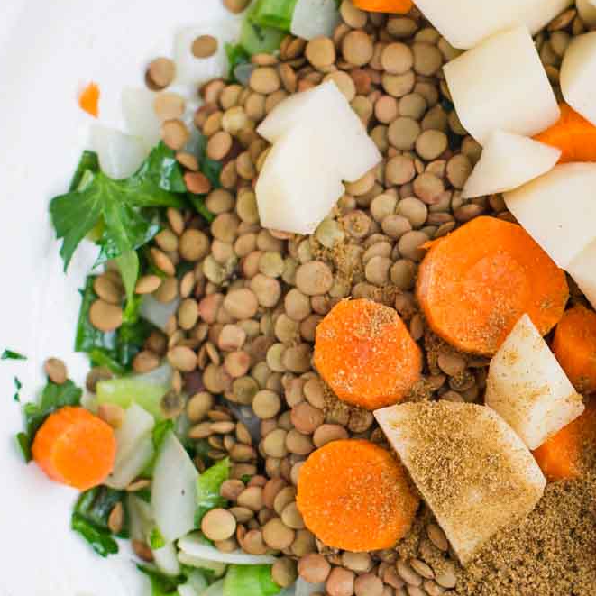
The z-distance from the camera to the orange carrot piece @ column 488, row 284 is 378 millimetres.
Edge to edge, the orange carrot piece @ column 488, row 284 spans 24 millimetres.
